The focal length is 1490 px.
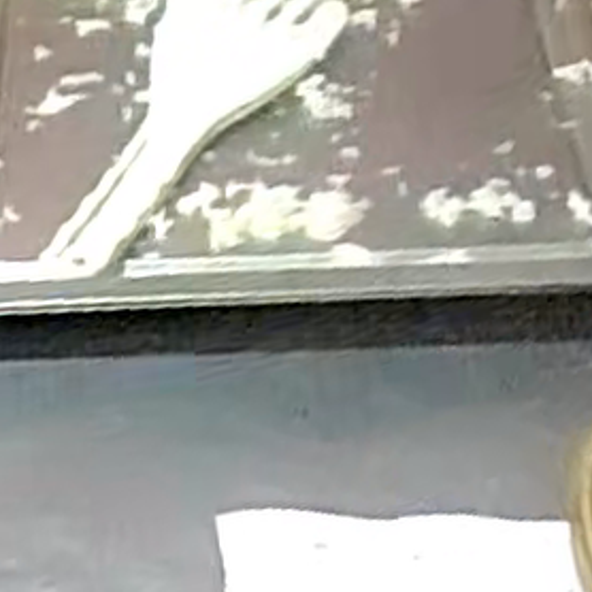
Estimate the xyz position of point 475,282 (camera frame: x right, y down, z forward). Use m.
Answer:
(0.076, -0.006, 0.645)

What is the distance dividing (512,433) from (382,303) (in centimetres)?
7.8

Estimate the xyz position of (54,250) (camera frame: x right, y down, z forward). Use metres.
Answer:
(-0.111, -0.021, 0.680)

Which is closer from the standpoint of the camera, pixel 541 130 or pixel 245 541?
pixel 245 541

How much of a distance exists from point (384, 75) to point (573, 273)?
18.7 cm

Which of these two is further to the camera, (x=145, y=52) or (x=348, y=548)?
(x=145, y=52)

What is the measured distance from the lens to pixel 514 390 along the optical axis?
657mm

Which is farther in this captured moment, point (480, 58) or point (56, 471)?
point (480, 58)

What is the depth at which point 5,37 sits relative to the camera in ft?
2.62

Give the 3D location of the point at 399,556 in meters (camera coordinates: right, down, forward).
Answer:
(0.040, 0.102, 0.598)

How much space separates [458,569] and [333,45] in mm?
312

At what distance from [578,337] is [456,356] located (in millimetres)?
56

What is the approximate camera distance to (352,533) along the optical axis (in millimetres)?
611

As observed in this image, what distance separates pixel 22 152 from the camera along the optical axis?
74.9 cm

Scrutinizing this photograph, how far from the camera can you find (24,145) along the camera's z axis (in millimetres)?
753

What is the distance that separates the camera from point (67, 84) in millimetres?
779

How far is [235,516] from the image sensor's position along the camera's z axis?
0.61 meters

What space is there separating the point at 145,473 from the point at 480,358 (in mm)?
158

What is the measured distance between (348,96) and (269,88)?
1.60 inches

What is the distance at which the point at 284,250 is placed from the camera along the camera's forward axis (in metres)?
0.69

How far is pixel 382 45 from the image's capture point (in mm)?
798
